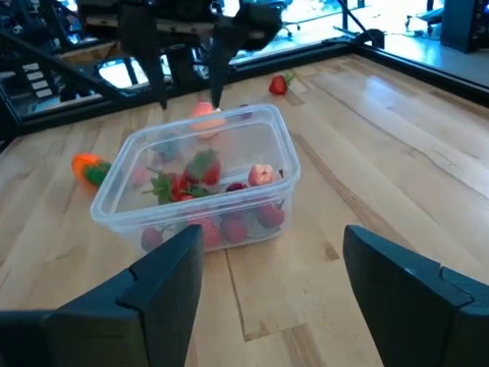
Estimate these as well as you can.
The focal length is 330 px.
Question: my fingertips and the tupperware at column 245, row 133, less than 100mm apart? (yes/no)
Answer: No.

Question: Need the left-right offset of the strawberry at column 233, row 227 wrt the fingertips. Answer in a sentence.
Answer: In the left-right direction, the strawberry at column 233, row 227 is displaced from the claw by 25mm to the left.

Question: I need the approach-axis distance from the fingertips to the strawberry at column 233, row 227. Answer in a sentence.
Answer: Looking down the gripper's axis, the fingertips are behind the strawberry at column 233, row 227 by 141mm.

